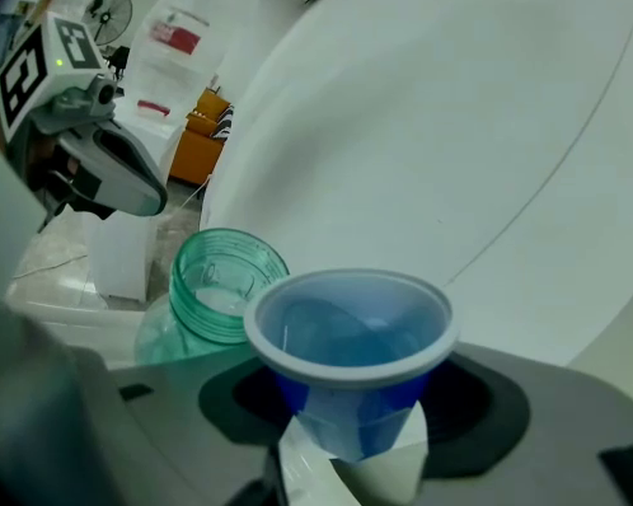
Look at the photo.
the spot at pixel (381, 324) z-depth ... 3.6 inches
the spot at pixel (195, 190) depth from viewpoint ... 64.6 inches
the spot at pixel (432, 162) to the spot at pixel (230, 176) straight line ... 32.6 inches
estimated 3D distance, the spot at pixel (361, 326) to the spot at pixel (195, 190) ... 79.7 inches
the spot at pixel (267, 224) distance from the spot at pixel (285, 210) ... 2.4 inches
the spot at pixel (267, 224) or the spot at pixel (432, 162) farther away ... the spot at pixel (267, 224)
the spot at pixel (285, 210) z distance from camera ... 12.5 inches
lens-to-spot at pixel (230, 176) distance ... 30.4 inches
